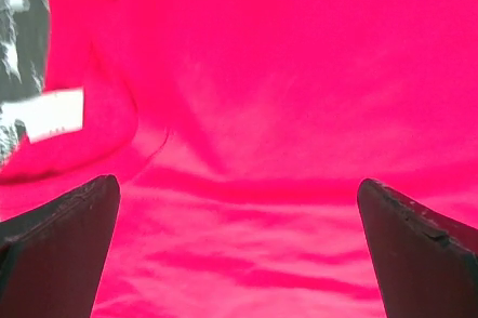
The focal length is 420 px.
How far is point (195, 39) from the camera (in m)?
0.27
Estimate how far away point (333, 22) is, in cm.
27.4
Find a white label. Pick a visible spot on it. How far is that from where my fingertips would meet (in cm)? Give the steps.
Where the fingertips would meet: at (238, 189), depth ≈ 14.9 cm
White label: at (53, 111), depth ≈ 28.9 cm
Forward = object depth - fingertip depth = 28.9 - 14.9 = 14.0 cm
Right of the fingertips ≈ -12.9 cm
Down from the fingertips ≈ -3.5 cm
Total distance = sqrt(forward^2 + right^2 + down^2) = sqrt(14.0^2 + (-12.9)^2 + (-3.5)^2) = 19.4 cm
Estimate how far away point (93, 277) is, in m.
0.13
